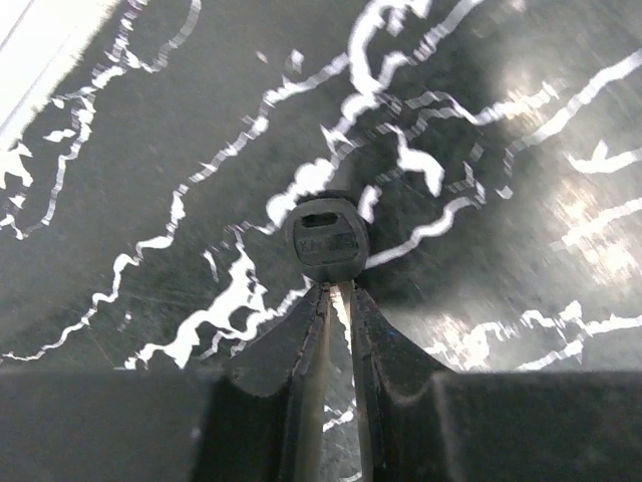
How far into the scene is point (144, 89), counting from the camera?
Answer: roughly 14.3 cm
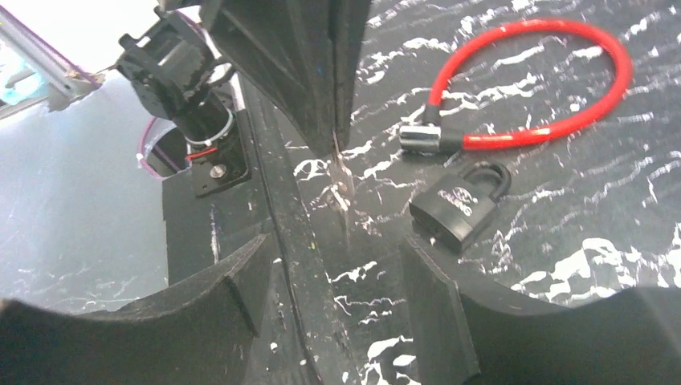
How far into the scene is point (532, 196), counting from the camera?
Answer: roughly 29.8 cm
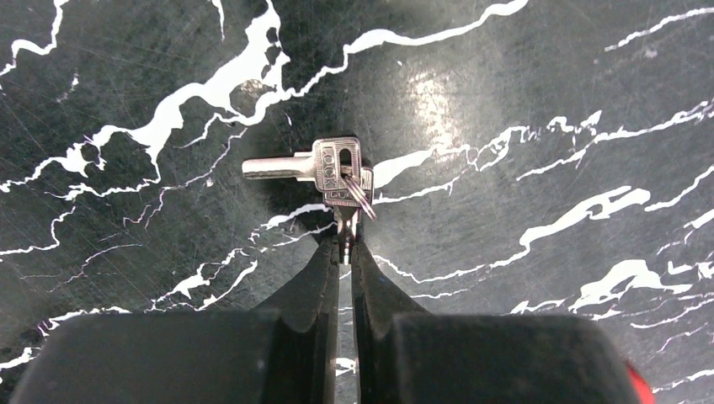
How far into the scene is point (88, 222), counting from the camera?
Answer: roughly 13.7 cm
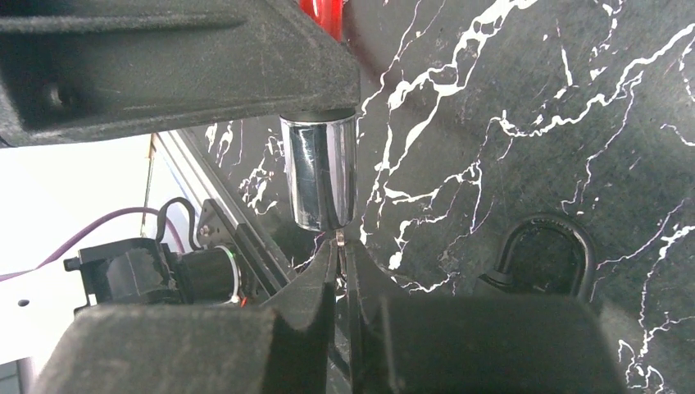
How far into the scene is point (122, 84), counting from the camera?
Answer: roughly 8.4 cm
